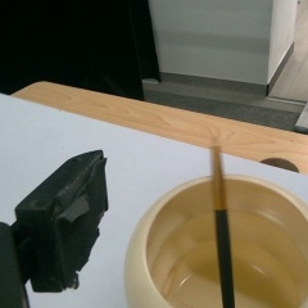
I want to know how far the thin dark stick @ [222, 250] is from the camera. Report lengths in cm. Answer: 14.7cm or so.
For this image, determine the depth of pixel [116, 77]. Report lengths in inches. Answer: Roughly 59.5in from the viewpoint.
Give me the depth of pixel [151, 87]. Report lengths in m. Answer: I'd say 2.082m.
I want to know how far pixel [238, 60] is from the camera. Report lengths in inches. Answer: Pixel [238, 60] sits about 66.8in away.
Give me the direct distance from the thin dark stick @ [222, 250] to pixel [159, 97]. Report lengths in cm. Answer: It's about 187.2cm.
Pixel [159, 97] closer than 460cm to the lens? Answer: Yes
